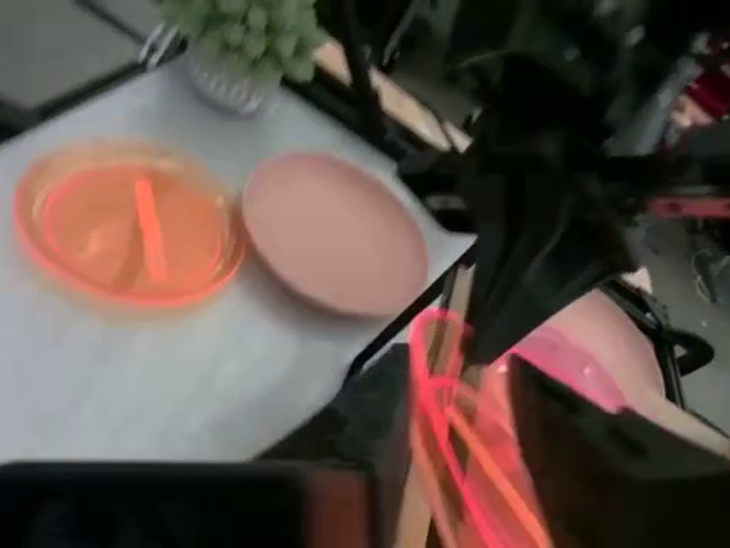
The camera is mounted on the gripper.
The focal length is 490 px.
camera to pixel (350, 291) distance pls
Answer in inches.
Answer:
17.9 in
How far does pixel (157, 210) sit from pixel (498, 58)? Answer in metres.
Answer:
0.315 m
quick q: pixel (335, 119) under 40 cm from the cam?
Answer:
Nope
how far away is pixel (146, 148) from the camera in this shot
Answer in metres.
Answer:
0.427 m
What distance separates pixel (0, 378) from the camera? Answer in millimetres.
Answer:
292 mm
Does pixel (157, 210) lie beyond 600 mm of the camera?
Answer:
Nope
